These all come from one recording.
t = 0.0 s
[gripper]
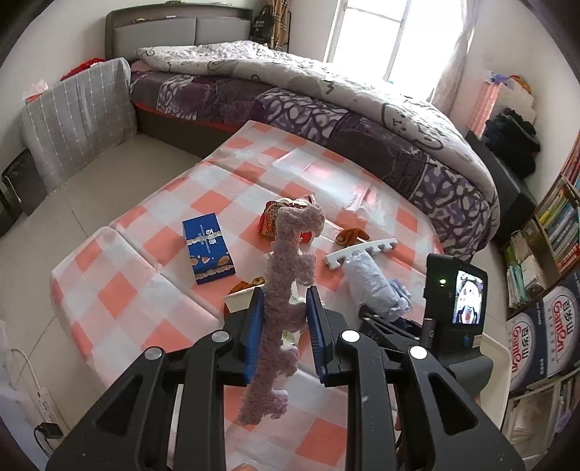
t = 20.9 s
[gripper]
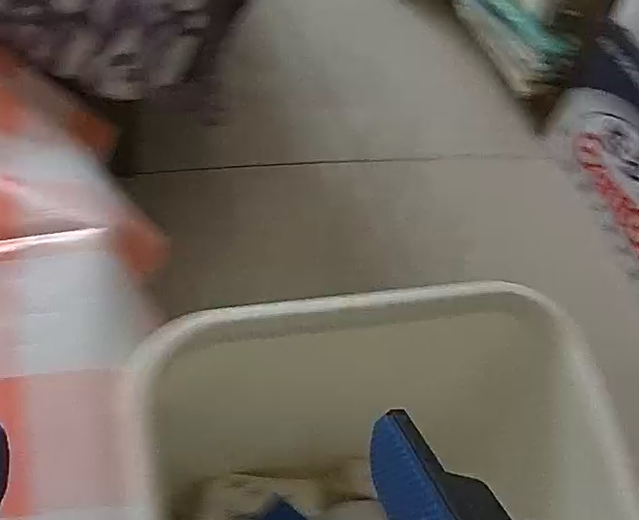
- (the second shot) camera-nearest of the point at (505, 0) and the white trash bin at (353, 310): The white trash bin at (353, 310)
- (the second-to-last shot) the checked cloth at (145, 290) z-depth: 26 cm
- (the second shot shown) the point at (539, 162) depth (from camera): 83 cm
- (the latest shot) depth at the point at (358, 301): 26 cm
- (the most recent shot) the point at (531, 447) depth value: 31 cm
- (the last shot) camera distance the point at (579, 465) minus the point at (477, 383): -6 cm
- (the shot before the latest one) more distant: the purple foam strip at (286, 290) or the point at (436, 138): The point at (436, 138)
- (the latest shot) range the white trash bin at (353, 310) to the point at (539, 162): 68 cm
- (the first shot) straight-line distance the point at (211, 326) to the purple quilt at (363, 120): 63 cm
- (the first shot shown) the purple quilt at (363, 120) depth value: 55 cm
